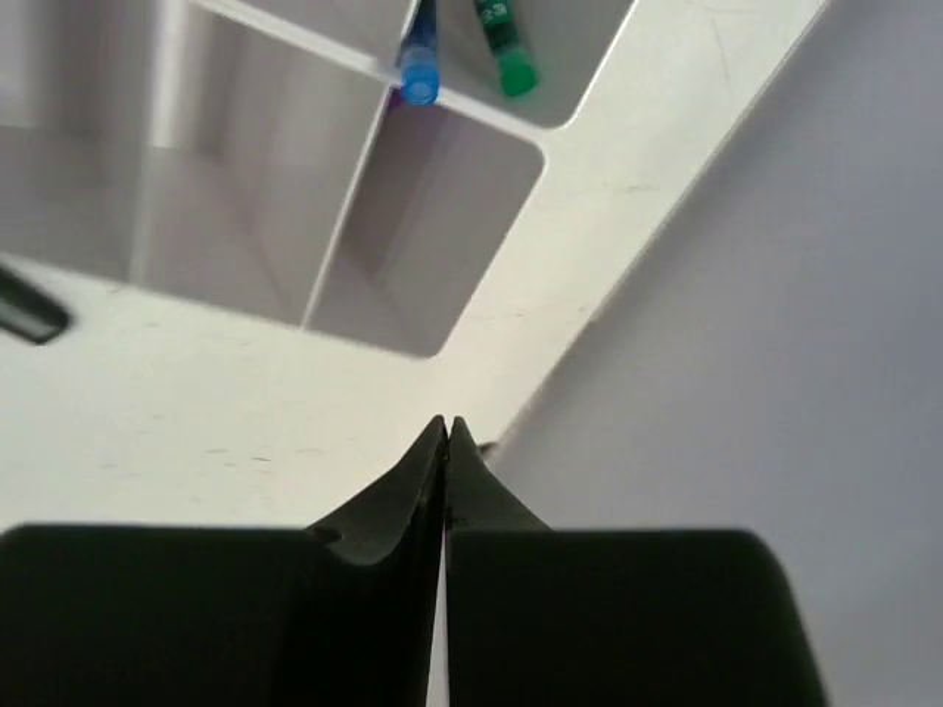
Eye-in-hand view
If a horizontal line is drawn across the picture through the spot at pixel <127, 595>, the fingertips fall above it.
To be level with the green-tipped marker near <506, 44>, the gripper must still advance 102 millimetres.
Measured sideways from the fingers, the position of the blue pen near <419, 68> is 8 millimetres left.
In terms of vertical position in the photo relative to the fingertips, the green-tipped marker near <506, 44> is further up.
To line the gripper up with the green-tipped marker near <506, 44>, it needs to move 16 millimetres right.
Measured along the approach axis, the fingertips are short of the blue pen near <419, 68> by 71 millimetres.
